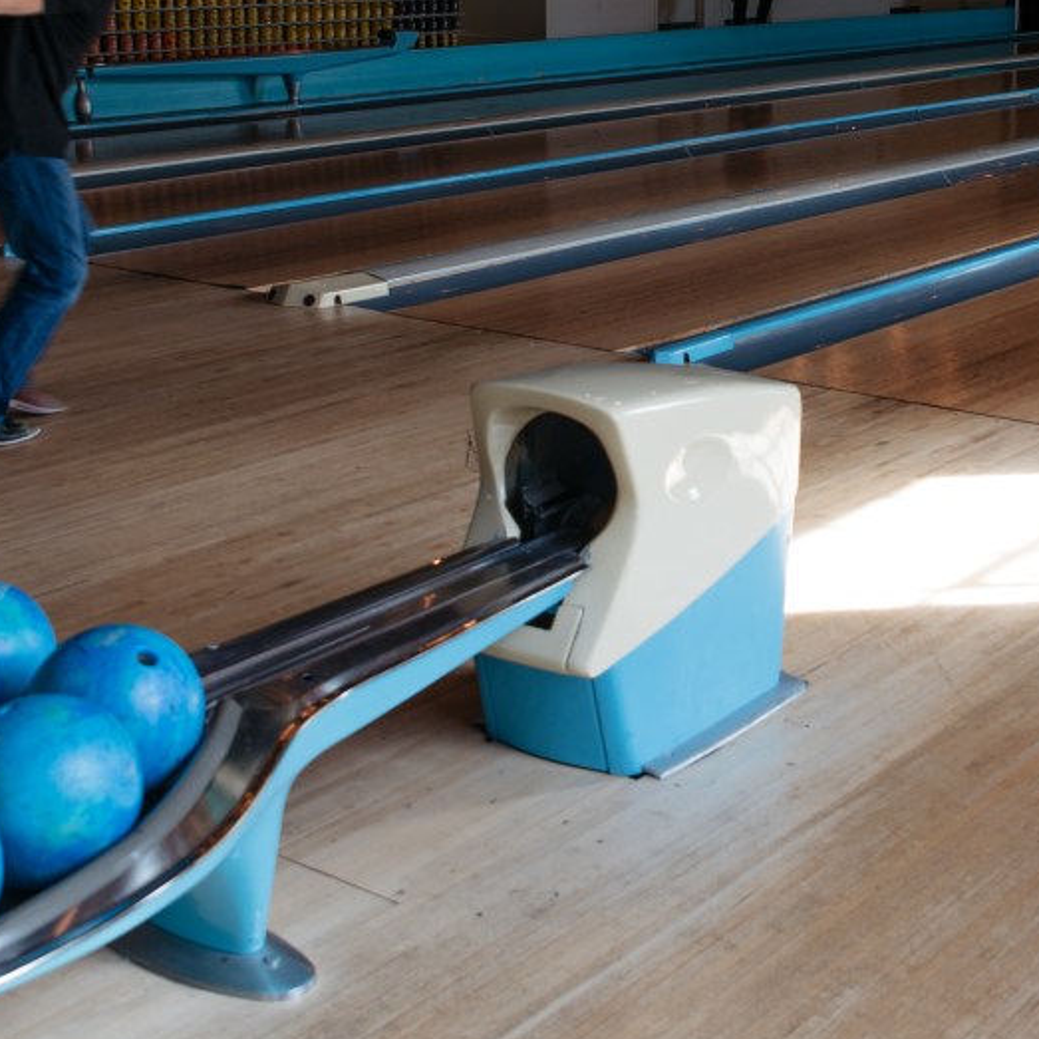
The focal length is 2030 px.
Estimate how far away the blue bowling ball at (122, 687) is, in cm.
204.3
